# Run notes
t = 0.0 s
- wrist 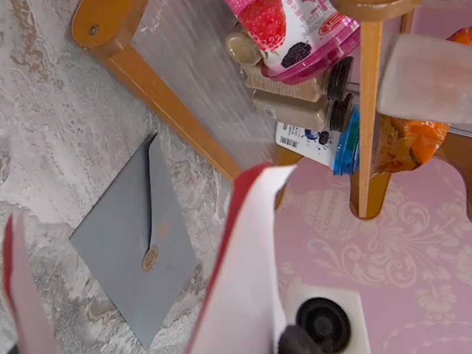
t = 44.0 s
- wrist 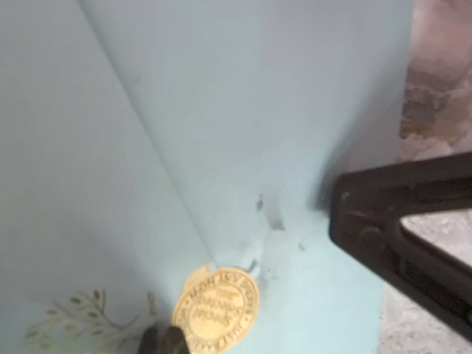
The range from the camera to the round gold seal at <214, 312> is 106 millimetres.
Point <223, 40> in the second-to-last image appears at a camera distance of 366 millimetres.
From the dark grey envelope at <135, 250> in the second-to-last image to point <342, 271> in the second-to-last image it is 438 millimetres.
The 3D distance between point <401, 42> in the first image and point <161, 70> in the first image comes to 195 millimetres.
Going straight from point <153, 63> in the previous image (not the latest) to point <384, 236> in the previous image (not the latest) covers 532 millimetres.
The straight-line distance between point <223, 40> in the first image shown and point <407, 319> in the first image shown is 505 millimetres.
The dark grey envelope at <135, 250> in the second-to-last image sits 349 millimetres from the camera.
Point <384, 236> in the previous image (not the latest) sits 692 millimetres from the camera.
